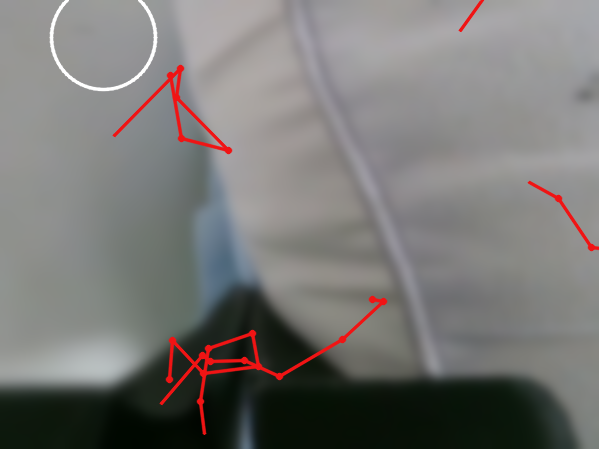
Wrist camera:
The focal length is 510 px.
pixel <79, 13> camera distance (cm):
24.1
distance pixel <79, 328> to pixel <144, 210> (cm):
6.7
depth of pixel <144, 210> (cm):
25.7
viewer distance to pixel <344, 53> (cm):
10.0
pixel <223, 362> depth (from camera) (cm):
8.8
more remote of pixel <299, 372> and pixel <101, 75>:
pixel <101, 75>
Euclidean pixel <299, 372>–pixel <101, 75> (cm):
21.5
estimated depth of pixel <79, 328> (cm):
23.6
